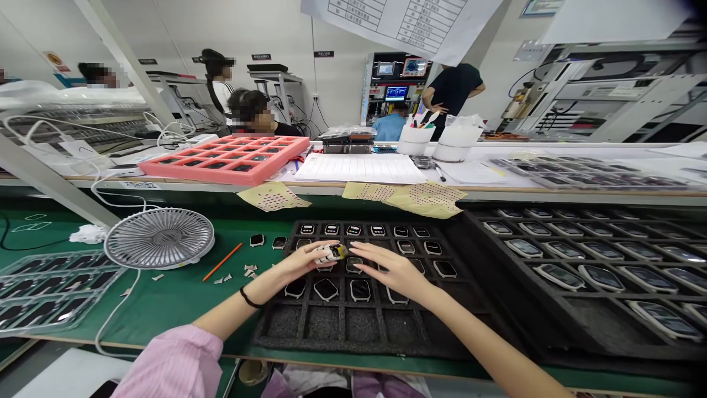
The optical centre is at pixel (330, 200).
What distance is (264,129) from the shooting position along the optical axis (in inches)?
39.36

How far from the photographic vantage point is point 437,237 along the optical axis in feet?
1.62

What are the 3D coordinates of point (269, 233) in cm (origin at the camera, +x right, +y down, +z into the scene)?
(-19.6, 14.0, 56.2)

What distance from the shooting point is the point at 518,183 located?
0.39 m

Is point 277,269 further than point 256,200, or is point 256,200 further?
point 256,200

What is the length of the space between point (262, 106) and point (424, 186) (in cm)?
103.3

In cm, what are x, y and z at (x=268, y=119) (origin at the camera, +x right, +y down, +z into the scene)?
(-37.0, -63.3, 104.1)

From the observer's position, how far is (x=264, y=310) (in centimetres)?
33.0

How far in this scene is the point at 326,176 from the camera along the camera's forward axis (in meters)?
0.41

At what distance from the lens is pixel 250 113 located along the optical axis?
870mm

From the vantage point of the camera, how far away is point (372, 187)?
396 millimetres

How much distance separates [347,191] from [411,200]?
0.16m

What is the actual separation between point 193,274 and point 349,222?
1.458ft

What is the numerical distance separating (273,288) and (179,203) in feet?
4.28

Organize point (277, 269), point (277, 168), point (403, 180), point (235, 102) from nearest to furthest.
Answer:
point (277, 269)
point (403, 180)
point (277, 168)
point (235, 102)

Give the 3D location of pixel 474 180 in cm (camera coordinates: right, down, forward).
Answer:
(32.8, -6.1, 40.0)

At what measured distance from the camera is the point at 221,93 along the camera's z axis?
1513 millimetres

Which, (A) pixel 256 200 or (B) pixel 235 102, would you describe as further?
(B) pixel 235 102

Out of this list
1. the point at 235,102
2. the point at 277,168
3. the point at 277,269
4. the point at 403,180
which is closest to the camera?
the point at 277,269

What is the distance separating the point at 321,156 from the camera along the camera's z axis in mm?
536

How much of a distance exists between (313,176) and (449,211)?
0.36m

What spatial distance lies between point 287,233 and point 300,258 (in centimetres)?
24.5
